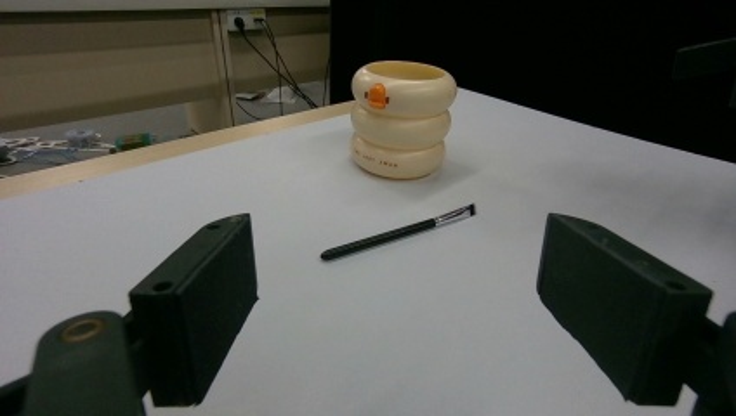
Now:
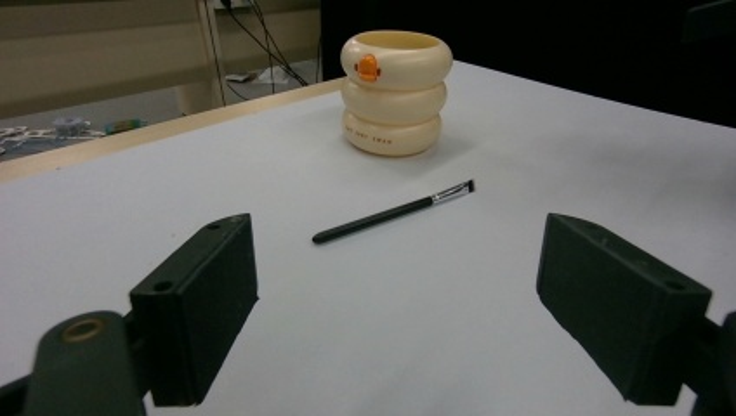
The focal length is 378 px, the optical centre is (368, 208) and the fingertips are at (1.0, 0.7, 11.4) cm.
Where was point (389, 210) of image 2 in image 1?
[394, 231]
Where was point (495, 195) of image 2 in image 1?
[495, 218]
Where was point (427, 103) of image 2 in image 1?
[432, 130]
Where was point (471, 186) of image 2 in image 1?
[472, 210]
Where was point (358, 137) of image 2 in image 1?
[365, 160]
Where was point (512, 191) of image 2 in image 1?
[512, 215]
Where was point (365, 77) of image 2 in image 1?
[374, 104]
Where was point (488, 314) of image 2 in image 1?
[487, 329]
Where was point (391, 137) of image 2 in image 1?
[397, 161]
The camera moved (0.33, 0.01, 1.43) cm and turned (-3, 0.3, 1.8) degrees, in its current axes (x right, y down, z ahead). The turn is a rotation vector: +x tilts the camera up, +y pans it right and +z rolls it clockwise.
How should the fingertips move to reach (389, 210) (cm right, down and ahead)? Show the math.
Same point in image 1: (394, 231)
Lens distortion: small
With the camera's turn undone = (394, 231) rotated by (3, -0.3, -1.8) degrees = (392, 210)
Parallax in x = 392 - 389 = 3 px, too small to triangulate
Depth by eye ~ 29.3 cm
Right of the camera = (x - centre x) * depth / focal length = (389 - 368) * 29.3 / 378 = 1.6 cm
Down from the camera = (y - centre y) * depth / focal length = (210 - 208) * 29.3 / 378 = 0.2 cm
Offset = (right, down, depth) - fingertips = (1.6, 0.2, 29.3) - (1.0, 0.7, 11.4) = (0.6, -0.5, 17.9) cm
Is that point where the fingertips would close? no
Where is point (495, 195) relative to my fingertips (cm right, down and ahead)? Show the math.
Same point in image 1: (495, 218)
Lens distortion: small
With the camera's turn undone = (495, 218) rotated by (3, -0.3, -1.8) degrees = (493, 194)
Parallax in x = 493 - 495 = -2 px, too small to triangulate
Depth by eye ~ 32.6 cm
Right of the camera = (x - centre x) * depth / focal length = (495 - 368) * 32.6 / 378 = 11.0 cm
Down from the camera = (y - centre y) * depth / focal length = (195 - 208) * 32.6 / 378 = -1.1 cm
Offset = (right, down, depth) - fingertips = (11.0, -1.1, 32.6) - (1.0, 0.7, 11.4) = (10.0, -1.8, 21.2) cm
Is that point where the fingertips would close? no
